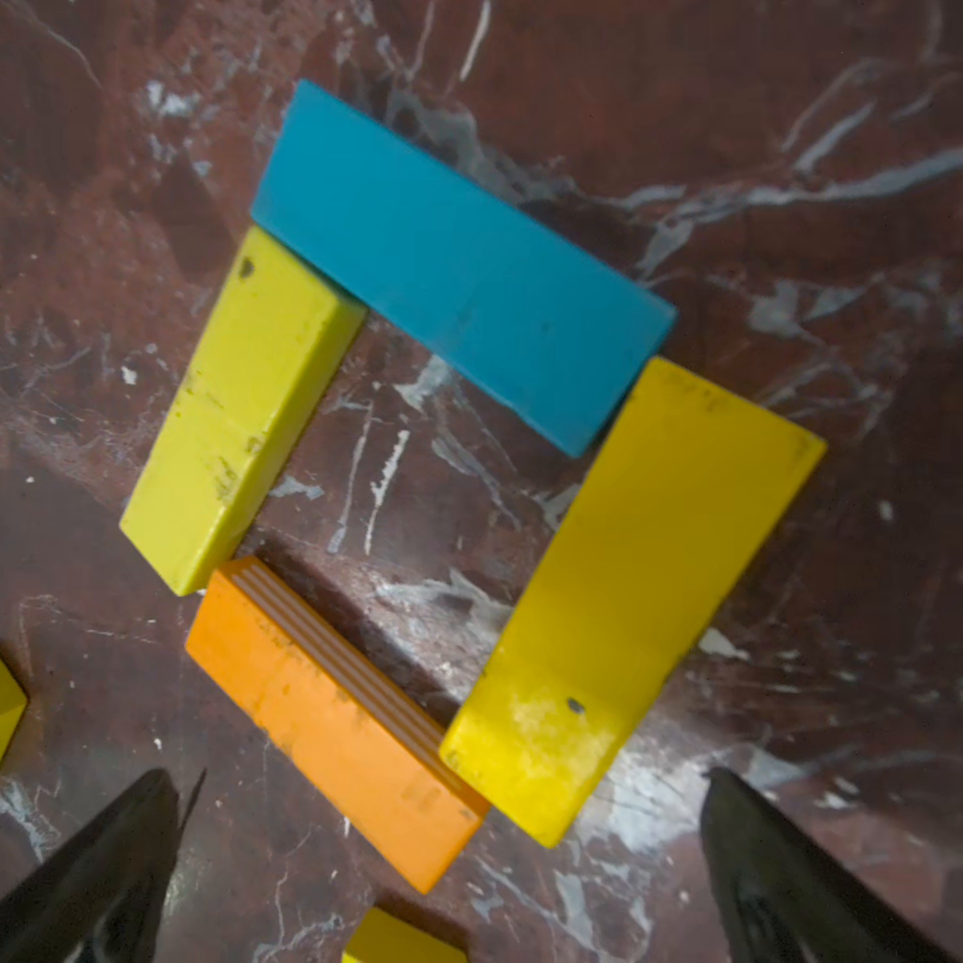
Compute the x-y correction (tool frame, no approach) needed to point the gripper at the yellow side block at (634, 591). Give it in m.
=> right: 0.036, up: 0.027
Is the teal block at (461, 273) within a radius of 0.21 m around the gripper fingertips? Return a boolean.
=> true
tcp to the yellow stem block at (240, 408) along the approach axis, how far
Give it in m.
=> 0.063
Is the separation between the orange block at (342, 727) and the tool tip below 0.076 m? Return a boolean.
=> true
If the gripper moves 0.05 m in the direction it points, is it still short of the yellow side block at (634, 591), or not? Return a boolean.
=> false
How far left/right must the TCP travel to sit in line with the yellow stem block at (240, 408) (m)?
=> left: 0.048
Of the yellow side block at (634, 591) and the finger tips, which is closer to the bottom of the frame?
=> the finger tips
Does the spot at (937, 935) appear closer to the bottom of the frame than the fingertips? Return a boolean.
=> true
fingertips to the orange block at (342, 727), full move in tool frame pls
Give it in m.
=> left: 0.023, down: 0.020, forward: 0.031
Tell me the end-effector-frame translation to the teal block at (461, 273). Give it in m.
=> right: 0.004, up: 0.075, forward: 0.049
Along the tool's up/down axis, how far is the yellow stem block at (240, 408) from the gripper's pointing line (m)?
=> up: 0.044
